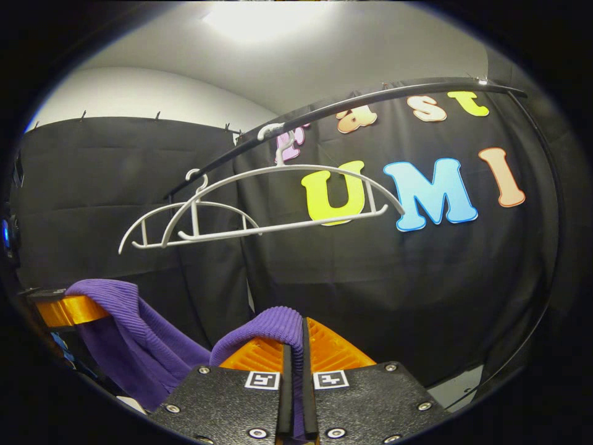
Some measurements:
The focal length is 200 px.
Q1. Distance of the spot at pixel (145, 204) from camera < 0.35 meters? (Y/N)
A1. N.

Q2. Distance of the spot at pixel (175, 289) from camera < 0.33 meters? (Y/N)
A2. N.

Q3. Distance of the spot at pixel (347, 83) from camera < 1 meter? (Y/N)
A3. N.

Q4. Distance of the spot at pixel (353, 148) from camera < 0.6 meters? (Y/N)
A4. N.

